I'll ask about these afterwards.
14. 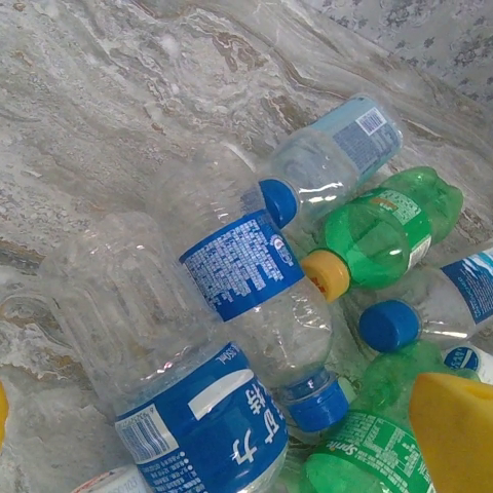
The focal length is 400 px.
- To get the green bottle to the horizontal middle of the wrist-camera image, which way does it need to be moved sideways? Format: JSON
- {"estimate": "left"}
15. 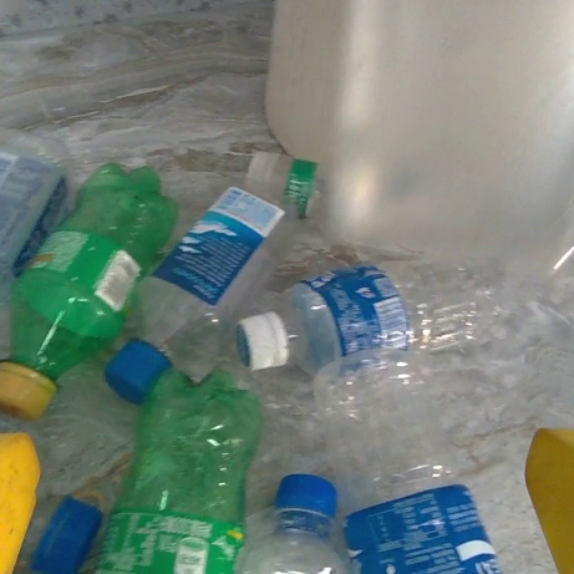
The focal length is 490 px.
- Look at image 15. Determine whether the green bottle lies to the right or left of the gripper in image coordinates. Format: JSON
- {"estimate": "left"}
